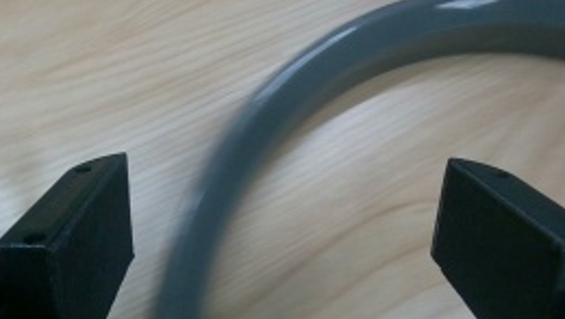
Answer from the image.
is the spot at pixel [20, 283] behind the spot at pixel [468, 135] depth-wise
[A] No
[B] Yes
[A] No
The spot at pixel [500, 289] from the spot at pixel [468, 135], distance?
[A] 5.7 cm
[B] 9.7 cm
[C] 16.5 cm
[D] 27.9 cm
[B] 9.7 cm
Find which of the spot at pixel [500, 289] and the spot at pixel [181, 192] lies farther from the camera.
[A] the spot at pixel [181, 192]
[B] the spot at pixel [500, 289]
[A] the spot at pixel [181, 192]
Which is farther out, the spot at pixel [548, 278] or the spot at pixel [370, 44]?
[A] the spot at pixel [370, 44]
[B] the spot at pixel [548, 278]
[A] the spot at pixel [370, 44]
Depth to the spot at pixel [427, 33], please.
[A] 33.3 cm
[B] 123.7 cm
[C] 17.2 cm
[D] 64.1 cm
[C] 17.2 cm
What's the as-the-crow-flies distance from the spot at pixel [181, 192] to the spot at pixel [20, 283]?
[A] 3.9 cm
[B] 35.5 cm
[C] 17.0 cm
[D] 8.1 cm
[D] 8.1 cm
